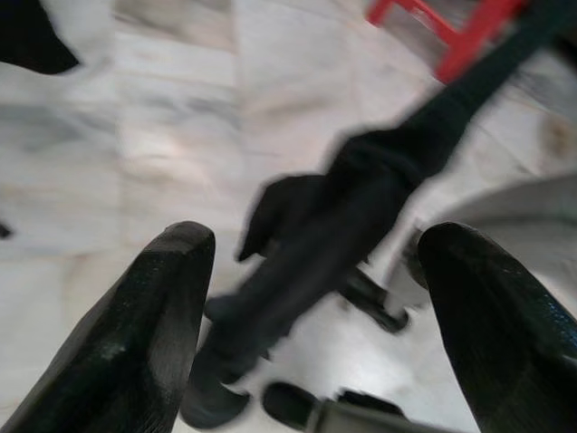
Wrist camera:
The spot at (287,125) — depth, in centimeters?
Roughly 92.5 cm from the viewpoint.
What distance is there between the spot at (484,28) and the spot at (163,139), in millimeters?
They're about 862 mm apart.
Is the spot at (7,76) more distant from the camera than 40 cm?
yes
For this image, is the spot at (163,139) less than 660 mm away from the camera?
no
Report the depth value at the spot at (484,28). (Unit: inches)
Roughly 36.6 in.
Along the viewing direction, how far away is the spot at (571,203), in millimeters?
298 mm.
